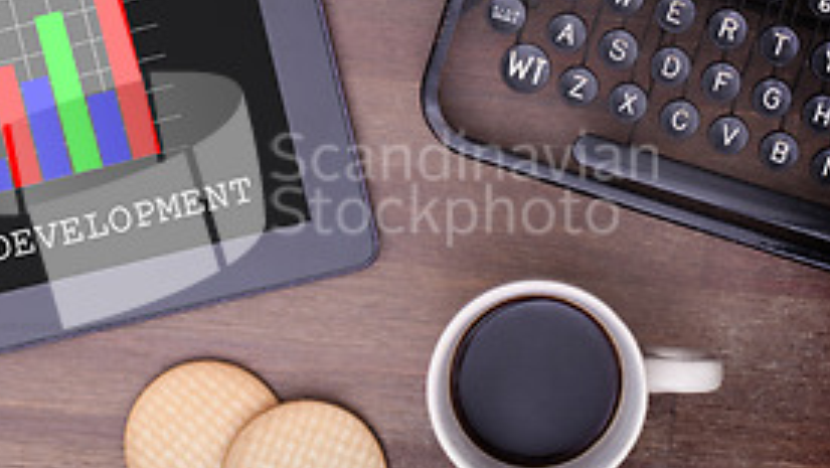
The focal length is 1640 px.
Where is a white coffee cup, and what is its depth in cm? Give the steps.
Location: (617, 415)
Opposite edges: (430, 412), (719, 363)
Apparent size = sqrt((719 - 430)^2 + (412 - 363)^2) = 293 px
True size: about 10.0 cm
Distance = focal length * true size / apparent size = 1640 * 10.0 / 293 = 56.0 cm
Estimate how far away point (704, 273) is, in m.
0.60
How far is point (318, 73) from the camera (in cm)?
59.5
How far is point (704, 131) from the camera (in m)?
0.60
